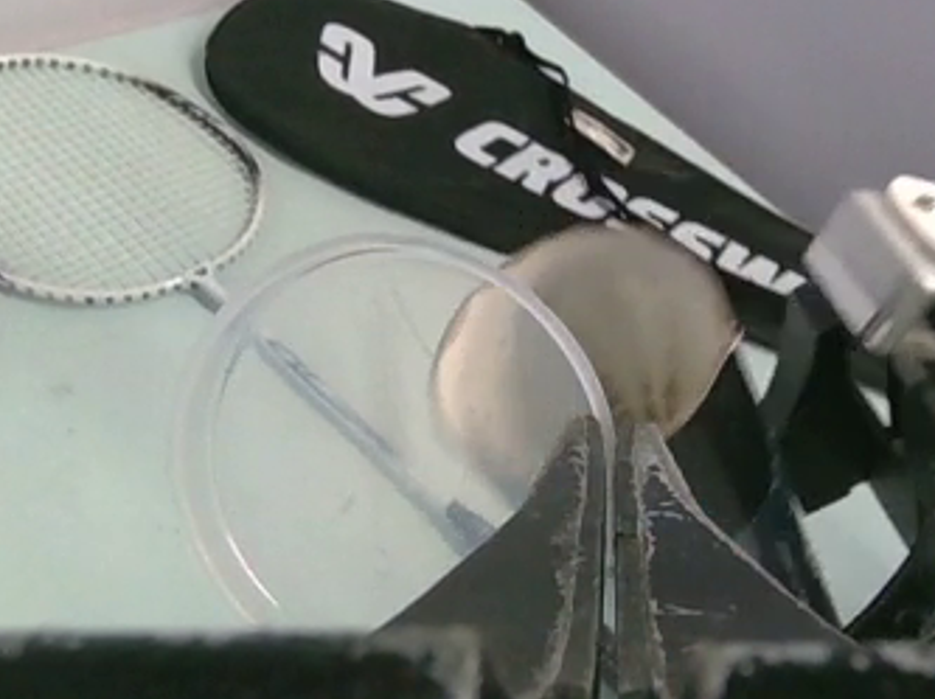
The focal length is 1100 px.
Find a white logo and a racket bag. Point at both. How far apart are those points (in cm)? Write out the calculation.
White logo: pixel (346, 54), depth ~ 86.2 cm
Racket bag: pixel (402, 105), depth ~ 84.8 cm
Gap across the image ~ 6.4 cm
Depth gap = 86.2 - 84.8 = 1.4 cm
Straight-line distance = sqrt(gap across the image**2 + depth gap**2) = sqrt(6.4**2 + 1.4**2) = 6.6 cm
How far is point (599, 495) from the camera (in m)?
0.115
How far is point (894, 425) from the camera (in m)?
0.341
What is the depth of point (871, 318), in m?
0.281
